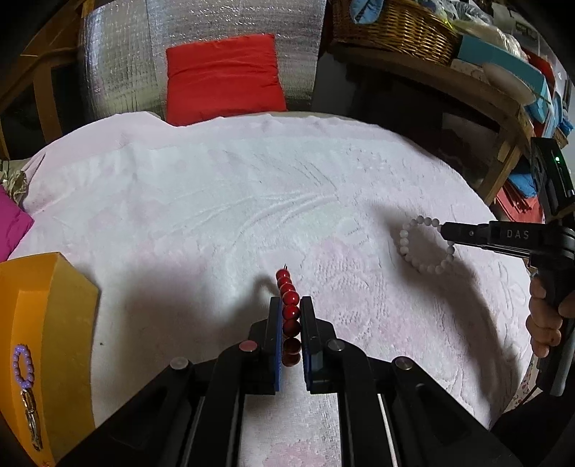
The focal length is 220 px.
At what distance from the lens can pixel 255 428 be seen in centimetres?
10.9

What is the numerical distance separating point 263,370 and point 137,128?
0.540 metres

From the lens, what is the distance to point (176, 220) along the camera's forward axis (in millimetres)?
218

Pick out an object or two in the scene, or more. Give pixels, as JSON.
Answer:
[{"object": "red bracelet", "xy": [289, 309]}]

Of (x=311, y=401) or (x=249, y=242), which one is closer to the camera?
(x=311, y=401)

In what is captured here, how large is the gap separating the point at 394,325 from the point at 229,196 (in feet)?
0.719

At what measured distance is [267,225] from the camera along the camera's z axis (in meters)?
0.219

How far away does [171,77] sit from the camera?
1.691ft

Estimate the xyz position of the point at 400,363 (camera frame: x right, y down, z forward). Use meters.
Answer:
(0.042, 0.043, 0.065)

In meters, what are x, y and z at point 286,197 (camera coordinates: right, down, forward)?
(0.000, -0.057, 0.252)

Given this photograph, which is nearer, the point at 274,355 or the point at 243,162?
the point at 274,355

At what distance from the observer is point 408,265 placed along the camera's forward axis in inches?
8.10

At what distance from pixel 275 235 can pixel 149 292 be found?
130 mm

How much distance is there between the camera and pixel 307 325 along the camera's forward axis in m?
0.094

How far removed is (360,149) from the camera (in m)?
0.378

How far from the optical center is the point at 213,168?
0.963ft

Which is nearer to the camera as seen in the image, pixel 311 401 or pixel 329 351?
pixel 329 351

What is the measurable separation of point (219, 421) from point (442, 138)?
3.090 ft
